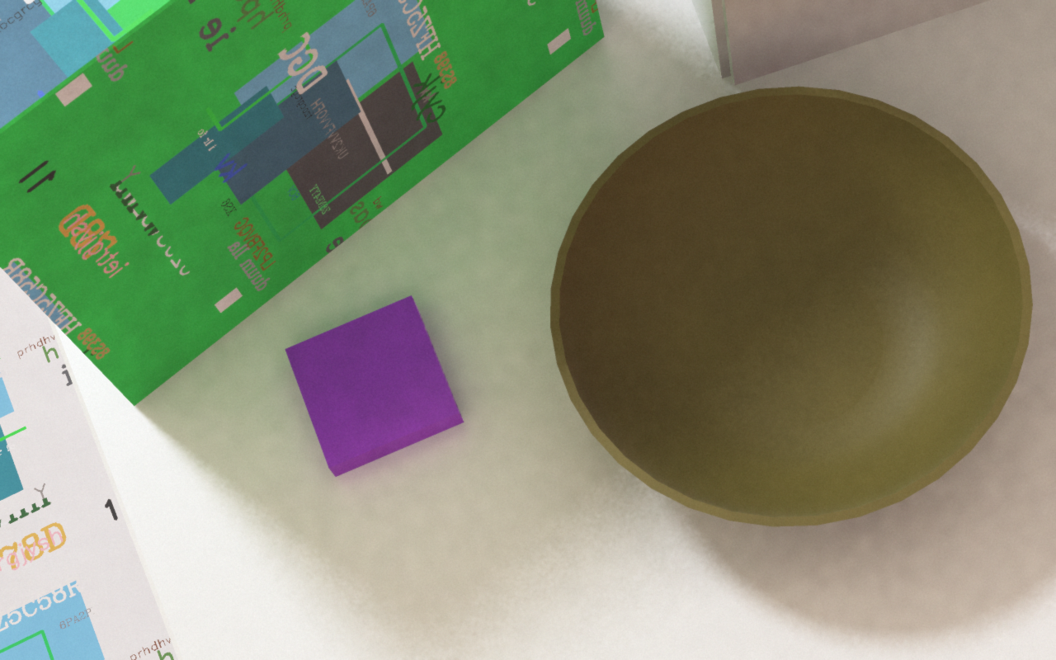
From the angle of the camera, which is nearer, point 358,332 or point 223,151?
point 223,151

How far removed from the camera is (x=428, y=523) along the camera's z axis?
668 millimetres

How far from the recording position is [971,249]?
0.649 meters

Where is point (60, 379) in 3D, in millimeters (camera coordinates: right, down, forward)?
(-379, 40, 1624)

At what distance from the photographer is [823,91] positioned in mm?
659

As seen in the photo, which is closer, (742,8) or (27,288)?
(27,288)

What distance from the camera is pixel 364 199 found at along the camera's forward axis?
0.700 metres

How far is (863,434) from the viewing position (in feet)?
2.137

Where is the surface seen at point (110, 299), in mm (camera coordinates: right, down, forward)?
(-134, -10, 643)

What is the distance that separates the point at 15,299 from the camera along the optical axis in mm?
1659

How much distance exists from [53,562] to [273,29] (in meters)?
1.048

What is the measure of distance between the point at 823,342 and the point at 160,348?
22.5cm

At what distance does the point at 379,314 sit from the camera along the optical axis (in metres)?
0.690

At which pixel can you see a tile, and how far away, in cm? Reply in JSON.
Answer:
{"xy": [373, 386], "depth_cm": 68.0}

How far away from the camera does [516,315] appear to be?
0.692 meters

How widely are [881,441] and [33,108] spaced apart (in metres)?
0.284

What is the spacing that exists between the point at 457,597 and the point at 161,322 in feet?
0.445
